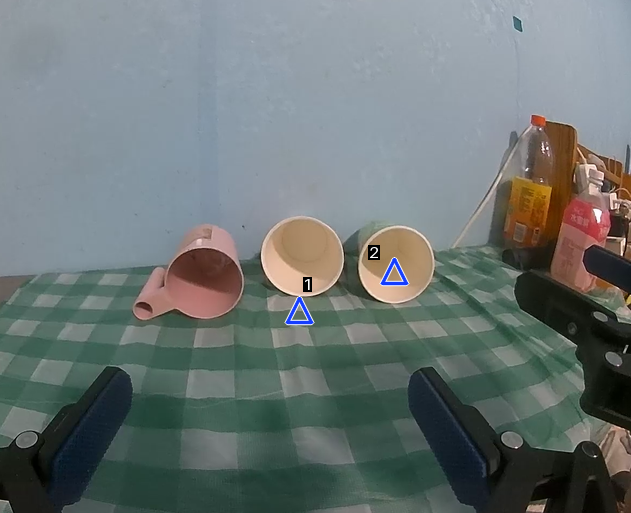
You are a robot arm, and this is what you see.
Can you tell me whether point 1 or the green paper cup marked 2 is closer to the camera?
Point 1
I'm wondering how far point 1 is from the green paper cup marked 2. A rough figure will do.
132 millimetres
